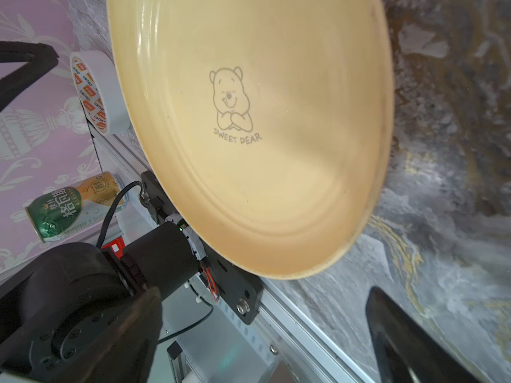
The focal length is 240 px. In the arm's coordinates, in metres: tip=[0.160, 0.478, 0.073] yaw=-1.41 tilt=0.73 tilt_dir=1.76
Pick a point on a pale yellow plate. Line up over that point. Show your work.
Pale yellow plate: at (252, 105)
Spot straight below the gripper: (314, 243)
Error right in the image ≈ -0.055 m
Error up in the image ≈ 0.054 m
Image right, in the arm's axes = (cos(yaw), sin(yaw)) = (cos(-1.41), sin(-1.41)) = (0.160, -0.987)
Image up, in the arm's axes = (-sin(yaw), cos(yaw)) = (0.987, 0.160)
Move = error right × image right + error up × image up = -0.055 × (0.160, -0.987) + 0.054 × (0.987, 0.160) = (0.044, 0.063) m
Target = tip + move = (0.160, 0.478) + (0.044, 0.063) = (0.204, 0.541) m
Length of the move = √(0.044² + 0.063²) = 0.077 m
Lined up before the move (within 0.02 m)? 0.077 ≥ 0.02, so no
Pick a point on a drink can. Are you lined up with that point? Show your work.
Drink can: at (75, 204)
Spot straight below the gripper: (314, 243)
Error right in the image ≈ -0.342 m
Error up in the image ≈ -0.117 m (as if seen from straight overhead; perspective puts the point's pixel above the landing spot)
Image right, in the arm's axes = (cos(yaw), sin(yaw)) = (cos(-1.41), sin(-1.41)) = (0.160, -0.987)
Image up, in the arm's axes = (-sin(yaw), cos(yaw)) = (0.987, 0.160)
Move = error right × image right + error up × image up = -0.342 × (0.160, -0.987) + (-0.117) × (0.987, 0.160) = (-0.170, 0.319) m
Target = tip + move = (0.160, 0.478) + (-0.170, 0.319) = (-0.010, 0.797) m
Length of the move = √((-0.170)² + 0.319²) = 0.361 m
Lined up (within 0.02 m)? 0.361 ≥ 0.02, so no
